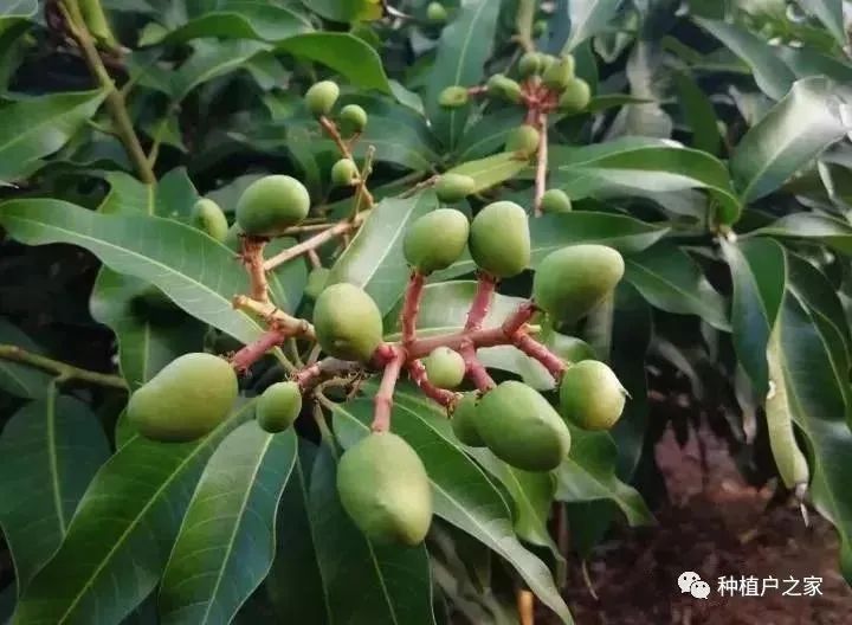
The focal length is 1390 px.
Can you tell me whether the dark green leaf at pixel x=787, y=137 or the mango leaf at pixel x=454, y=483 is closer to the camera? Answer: mango leaf
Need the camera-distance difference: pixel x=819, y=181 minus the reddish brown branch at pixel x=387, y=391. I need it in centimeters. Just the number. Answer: 25.4
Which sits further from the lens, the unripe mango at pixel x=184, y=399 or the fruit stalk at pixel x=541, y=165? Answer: fruit stalk
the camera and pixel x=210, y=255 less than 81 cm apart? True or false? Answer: true
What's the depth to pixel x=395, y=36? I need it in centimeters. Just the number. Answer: 79.9
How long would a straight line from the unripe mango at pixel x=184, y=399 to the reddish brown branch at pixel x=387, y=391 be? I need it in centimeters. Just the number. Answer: 5.7
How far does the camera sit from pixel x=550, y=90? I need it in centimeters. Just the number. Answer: 60.8
